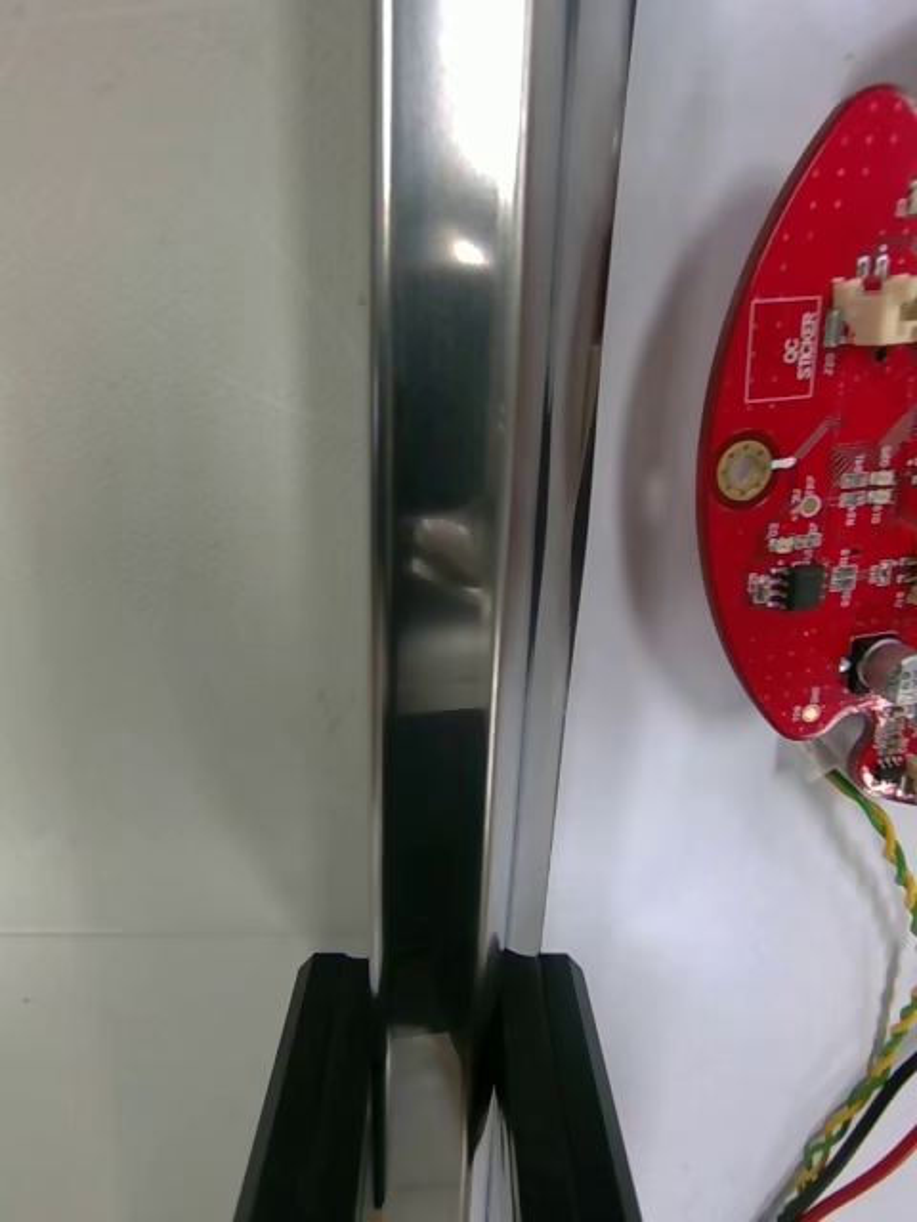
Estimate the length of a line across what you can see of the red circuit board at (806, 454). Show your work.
Actual size ≈ 6.0 cm
Endpoints: (806, 149), (806, 739)
Size in pixels = 739 − 149 = 590 px
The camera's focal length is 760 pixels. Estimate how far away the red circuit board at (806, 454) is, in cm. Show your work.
Depth = focal length × actual size ÷ size in pixels = 760 × 6.0 ÷ 590 = 7.7 cm
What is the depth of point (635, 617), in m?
0.094
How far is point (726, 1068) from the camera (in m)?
0.121
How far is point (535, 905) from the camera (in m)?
0.107
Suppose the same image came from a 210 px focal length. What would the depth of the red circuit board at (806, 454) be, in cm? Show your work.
Depth = focal length × actual size ÷ size in pixels = 210 × 6.0 ÷ 590 = 2.1 cm
